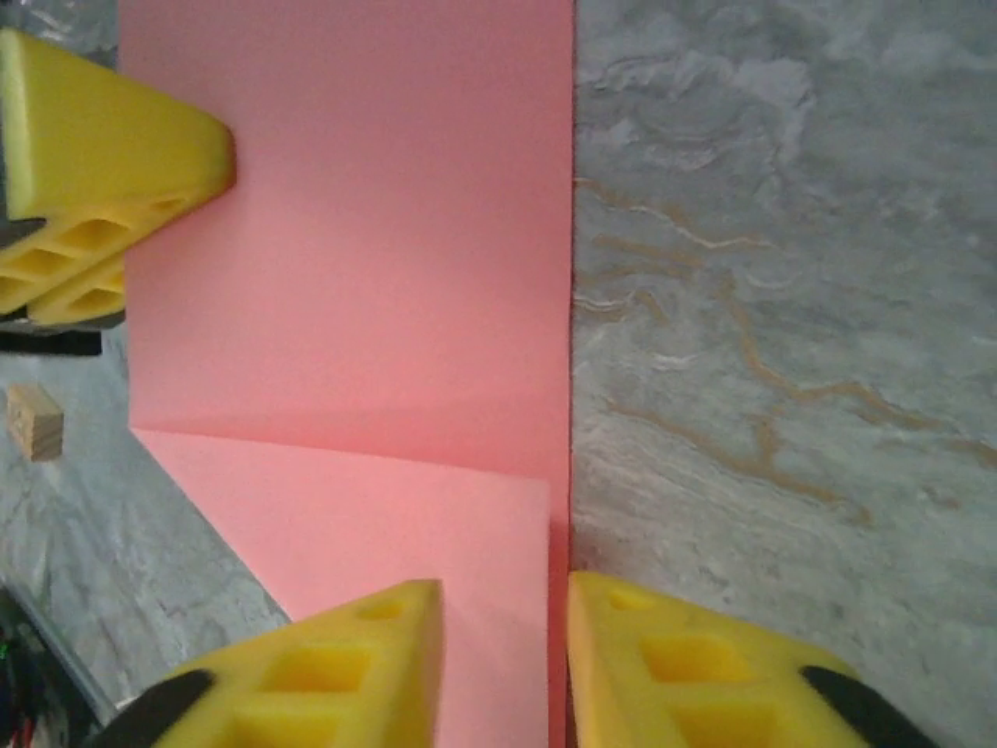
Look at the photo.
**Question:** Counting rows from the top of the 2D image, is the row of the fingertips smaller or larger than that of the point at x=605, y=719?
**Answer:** Smaller.

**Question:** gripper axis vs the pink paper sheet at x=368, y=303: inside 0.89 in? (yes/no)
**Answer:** No.

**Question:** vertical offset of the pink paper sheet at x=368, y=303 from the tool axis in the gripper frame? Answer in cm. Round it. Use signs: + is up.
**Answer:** 3

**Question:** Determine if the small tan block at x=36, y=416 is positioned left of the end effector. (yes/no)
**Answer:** Yes.

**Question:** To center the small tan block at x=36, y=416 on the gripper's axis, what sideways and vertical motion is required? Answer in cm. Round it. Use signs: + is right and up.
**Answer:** (-27, -10)

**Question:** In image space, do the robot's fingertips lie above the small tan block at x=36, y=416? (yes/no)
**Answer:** No.

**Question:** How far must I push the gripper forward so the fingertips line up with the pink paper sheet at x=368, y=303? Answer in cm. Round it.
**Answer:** 5

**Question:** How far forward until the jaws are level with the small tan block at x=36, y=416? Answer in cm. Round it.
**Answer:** 24

